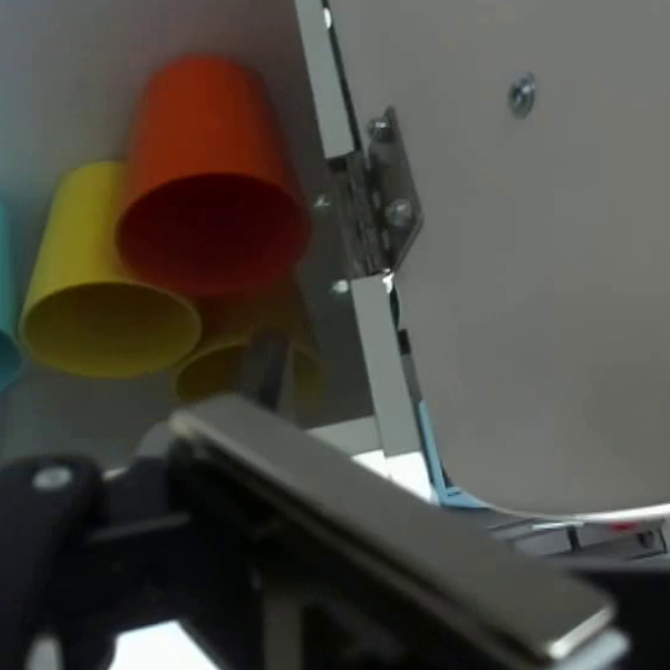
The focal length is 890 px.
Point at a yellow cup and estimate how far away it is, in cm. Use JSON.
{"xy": [105, 327], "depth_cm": 41.6}
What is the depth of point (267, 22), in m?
0.383
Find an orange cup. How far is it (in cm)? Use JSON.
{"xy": [213, 221], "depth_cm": 39.9}
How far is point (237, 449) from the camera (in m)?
0.106
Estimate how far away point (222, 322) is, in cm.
42.3
